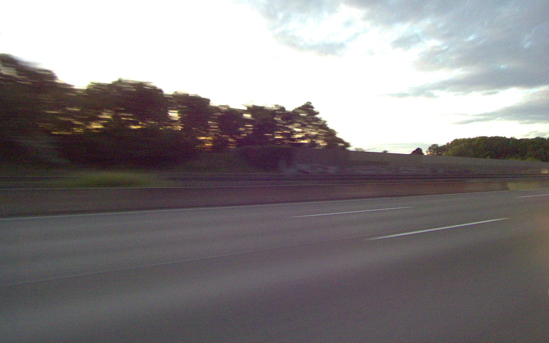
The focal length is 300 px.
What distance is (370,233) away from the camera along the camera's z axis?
7454mm

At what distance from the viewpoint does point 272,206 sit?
41.9 ft

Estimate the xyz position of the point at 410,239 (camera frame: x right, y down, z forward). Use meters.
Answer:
(3.15, 1.52, 6.85)

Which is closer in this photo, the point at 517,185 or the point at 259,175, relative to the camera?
the point at 517,185

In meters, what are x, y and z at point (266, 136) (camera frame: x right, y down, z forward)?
(-1.25, -5.64, 49.42)

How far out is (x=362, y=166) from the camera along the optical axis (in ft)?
163

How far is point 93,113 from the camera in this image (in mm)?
34039

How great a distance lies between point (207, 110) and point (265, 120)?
10.1 meters

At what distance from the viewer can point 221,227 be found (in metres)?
7.96

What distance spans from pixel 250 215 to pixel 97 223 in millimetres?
4534

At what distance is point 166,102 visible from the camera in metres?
39.1

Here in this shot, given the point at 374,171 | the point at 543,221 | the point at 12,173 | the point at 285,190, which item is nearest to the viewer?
the point at 543,221

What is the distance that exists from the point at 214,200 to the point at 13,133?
93.2 feet

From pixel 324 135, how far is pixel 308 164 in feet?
47.5

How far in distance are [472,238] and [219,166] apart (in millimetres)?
35094

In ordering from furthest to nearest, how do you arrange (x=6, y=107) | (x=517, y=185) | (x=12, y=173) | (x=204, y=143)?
(x=204, y=143) > (x=6, y=107) > (x=517, y=185) > (x=12, y=173)

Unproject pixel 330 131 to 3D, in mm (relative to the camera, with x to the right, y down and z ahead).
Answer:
(10818, -7495, 57539)

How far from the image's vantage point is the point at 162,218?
9214 mm

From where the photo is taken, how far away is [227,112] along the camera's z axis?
160ft

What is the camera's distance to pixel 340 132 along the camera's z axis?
62199mm

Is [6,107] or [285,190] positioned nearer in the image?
[285,190]

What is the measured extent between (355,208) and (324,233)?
5.62 meters

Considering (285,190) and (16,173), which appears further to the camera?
(16,173)
